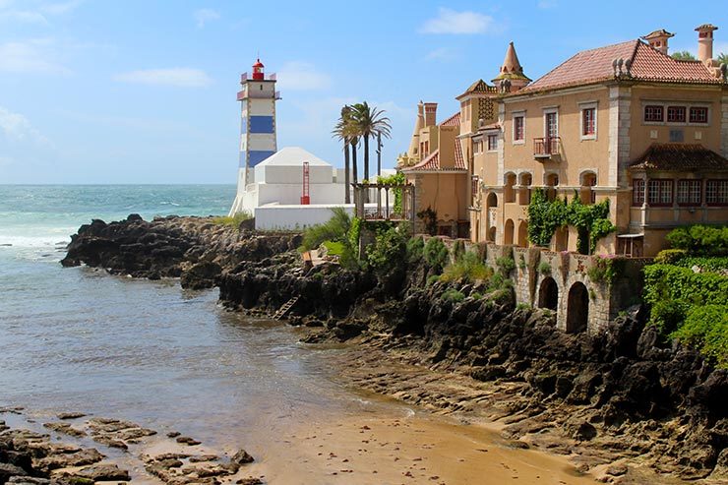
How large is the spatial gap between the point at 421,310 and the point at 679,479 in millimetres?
17686

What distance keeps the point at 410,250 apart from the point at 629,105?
46.5ft

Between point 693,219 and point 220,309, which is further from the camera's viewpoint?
point 220,309

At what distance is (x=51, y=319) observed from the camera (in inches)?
1994

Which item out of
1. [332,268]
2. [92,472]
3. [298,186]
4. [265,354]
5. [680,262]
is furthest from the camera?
[298,186]

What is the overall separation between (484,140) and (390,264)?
7468 mm

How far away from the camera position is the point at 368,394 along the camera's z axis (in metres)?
34.4

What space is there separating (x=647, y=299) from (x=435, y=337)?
30.6 ft

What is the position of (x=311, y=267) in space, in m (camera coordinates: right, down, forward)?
(-2.68, 1.25, 50.47)

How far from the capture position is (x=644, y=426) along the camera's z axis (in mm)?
27953

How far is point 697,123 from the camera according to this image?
124ft

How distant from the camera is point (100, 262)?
73.4 meters

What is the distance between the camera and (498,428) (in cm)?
2978

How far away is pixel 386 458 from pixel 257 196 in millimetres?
47954

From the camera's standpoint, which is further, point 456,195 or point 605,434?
point 456,195

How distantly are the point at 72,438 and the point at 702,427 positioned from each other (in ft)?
59.0

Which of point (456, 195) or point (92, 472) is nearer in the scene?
point (92, 472)

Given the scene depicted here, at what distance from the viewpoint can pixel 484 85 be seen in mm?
51062

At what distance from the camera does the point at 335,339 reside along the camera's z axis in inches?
1679

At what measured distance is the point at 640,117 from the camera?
121 feet

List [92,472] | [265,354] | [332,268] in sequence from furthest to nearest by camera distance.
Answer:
1. [332,268]
2. [265,354]
3. [92,472]

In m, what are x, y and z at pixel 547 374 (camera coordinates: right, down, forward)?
(5.98, 4.29, 32.25)

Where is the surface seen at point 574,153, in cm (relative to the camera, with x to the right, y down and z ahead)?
(837, -353, 3944)
